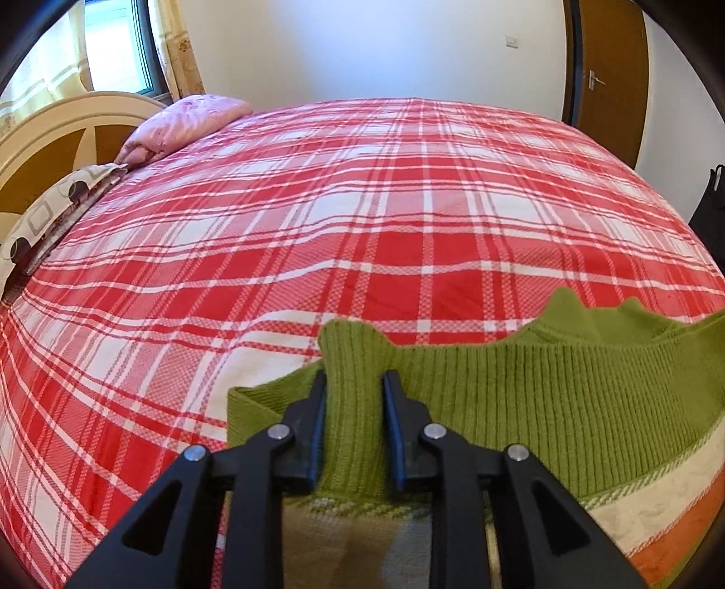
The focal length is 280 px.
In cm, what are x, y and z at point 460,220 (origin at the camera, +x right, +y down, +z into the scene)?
(8.5, -7.1, 20.4)

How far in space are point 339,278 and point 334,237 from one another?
4.5 centimetres

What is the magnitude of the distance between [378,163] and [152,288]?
27.6 cm

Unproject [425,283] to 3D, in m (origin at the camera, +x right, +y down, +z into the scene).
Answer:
(0.043, -0.015, 0.162)

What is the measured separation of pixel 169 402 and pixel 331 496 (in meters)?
0.11

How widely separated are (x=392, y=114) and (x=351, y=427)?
0.69m

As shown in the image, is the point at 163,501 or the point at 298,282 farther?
the point at 298,282

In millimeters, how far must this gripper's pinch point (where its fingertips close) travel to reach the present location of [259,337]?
58

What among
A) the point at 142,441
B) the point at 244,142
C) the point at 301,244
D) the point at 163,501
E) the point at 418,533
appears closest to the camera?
the point at 163,501

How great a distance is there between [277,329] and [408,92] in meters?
1.90

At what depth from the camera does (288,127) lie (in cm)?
52.1

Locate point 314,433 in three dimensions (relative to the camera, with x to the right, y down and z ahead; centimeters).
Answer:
(-1.2, 3.8, 7.9)

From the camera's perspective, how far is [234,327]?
15.6 cm

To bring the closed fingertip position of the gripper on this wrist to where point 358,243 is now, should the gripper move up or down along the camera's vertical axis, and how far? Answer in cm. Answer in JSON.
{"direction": "up", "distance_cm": 8.1}

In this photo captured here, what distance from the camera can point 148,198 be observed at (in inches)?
14.45

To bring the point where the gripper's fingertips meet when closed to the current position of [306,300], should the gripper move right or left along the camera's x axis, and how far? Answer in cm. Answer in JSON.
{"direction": "left", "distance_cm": 2.7}

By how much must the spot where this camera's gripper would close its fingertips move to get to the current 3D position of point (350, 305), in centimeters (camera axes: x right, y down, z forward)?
(-0.1, -3.7, 2.5)

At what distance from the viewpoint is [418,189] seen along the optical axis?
0.24 m

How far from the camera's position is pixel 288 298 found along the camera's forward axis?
164 millimetres

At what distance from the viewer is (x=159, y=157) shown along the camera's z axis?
680mm

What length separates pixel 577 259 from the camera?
168mm

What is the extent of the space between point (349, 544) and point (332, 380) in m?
0.07

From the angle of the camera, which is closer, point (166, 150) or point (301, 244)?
point (301, 244)

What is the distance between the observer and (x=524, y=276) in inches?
6.29

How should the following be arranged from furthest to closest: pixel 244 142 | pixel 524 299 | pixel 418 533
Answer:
pixel 244 142, pixel 524 299, pixel 418 533

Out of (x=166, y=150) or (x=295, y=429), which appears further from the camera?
(x=166, y=150)

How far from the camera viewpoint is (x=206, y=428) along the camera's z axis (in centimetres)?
11.6
